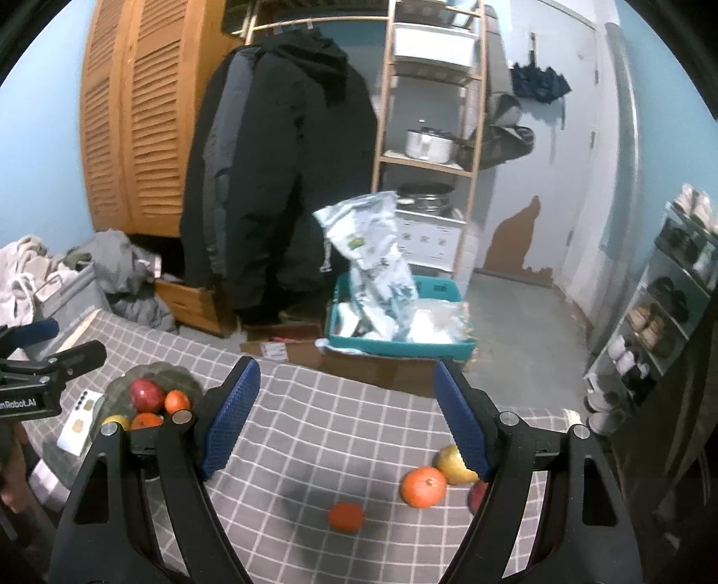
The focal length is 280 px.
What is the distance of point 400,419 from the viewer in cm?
41.1

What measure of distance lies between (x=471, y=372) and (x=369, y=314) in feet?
1.94

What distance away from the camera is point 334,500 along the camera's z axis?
30.1cm

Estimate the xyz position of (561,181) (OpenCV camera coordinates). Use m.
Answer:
(1.288, -0.659, 1.201)

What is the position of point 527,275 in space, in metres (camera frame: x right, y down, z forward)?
(1.211, -0.102, 1.579)

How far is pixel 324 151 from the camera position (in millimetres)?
604

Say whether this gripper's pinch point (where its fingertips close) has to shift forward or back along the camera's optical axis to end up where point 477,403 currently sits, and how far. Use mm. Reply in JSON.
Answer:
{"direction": "back", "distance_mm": 50}

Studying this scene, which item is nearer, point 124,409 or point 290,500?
point 290,500

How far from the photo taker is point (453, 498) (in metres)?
0.30

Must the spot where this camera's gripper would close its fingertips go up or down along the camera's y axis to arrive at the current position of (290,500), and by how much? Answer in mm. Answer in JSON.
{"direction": "down", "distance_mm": 245}

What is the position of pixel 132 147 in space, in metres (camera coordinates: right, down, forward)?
(-0.738, -0.491, 0.639)

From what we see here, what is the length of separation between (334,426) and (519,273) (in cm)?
169.8

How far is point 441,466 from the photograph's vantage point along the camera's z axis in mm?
312

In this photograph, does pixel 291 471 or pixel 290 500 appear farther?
pixel 291 471

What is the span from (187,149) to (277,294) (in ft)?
1.72

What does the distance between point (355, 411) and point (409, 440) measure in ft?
0.33

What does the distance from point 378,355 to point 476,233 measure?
2.530 ft

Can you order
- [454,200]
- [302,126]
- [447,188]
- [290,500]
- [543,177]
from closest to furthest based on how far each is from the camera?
[290,500]
[302,126]
[447,188]
[454,200]
[543,177]

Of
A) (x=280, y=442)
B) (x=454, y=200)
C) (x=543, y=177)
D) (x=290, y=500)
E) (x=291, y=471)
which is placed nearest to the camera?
(x=290, y=500)

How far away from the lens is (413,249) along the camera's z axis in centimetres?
80.6

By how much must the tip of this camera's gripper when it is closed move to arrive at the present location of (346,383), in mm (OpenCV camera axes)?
(-2, 120, 323)

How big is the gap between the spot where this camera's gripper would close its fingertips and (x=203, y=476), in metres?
0.09

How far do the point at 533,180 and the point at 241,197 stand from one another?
1.56 metres

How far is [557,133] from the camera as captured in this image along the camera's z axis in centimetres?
105.6

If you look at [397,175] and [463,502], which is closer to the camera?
[463,502]

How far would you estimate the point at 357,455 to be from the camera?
364mm

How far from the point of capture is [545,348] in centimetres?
107.5
